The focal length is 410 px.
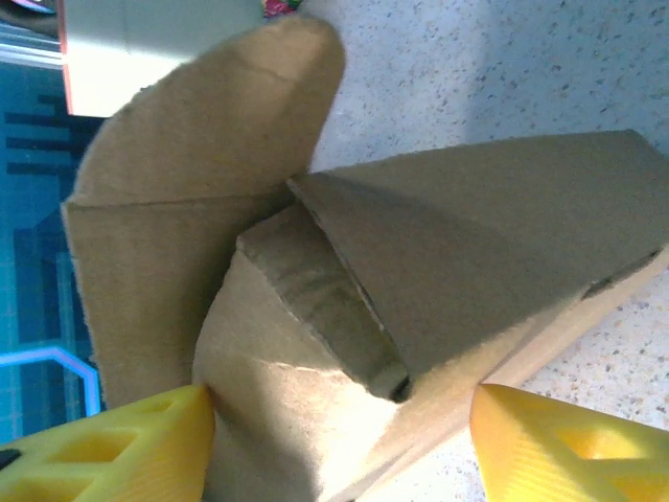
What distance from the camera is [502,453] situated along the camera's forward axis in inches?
3.05

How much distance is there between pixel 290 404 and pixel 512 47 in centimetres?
20.8

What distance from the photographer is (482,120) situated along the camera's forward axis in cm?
22.3

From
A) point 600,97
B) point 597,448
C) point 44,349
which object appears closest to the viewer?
point 597,448

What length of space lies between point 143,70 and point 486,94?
33.8cm

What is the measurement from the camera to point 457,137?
0.239 metres

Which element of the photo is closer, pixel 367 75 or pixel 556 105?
pixel 556 105

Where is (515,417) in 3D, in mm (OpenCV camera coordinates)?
(32, 29, 73)

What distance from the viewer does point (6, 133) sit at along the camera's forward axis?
0.639m

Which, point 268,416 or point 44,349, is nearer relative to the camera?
point 268,416

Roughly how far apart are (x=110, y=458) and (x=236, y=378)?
2.6 centimetres

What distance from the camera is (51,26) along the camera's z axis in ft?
1.288

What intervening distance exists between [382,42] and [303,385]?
0.285 metres

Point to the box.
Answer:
(439, 272)

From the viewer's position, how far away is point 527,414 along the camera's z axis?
2.91 inches

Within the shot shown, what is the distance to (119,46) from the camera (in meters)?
0.374

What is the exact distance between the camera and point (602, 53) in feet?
0.555

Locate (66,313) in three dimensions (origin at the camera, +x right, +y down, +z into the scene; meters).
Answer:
(-0.418, 0.090, 0.628)
